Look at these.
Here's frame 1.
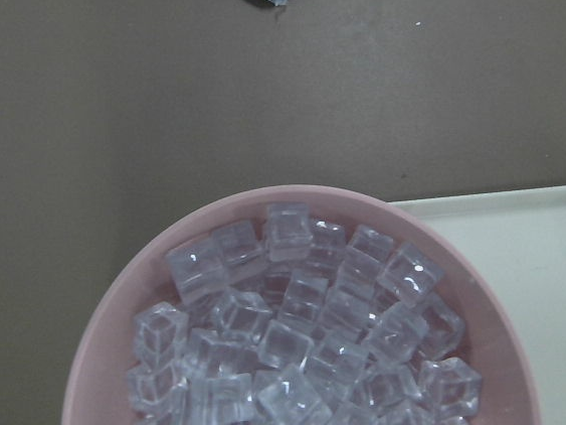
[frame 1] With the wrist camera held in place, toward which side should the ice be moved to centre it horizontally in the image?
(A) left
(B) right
A
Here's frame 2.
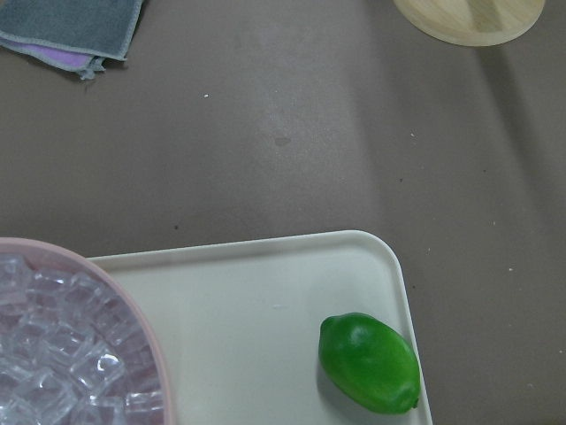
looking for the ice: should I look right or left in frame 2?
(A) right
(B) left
B
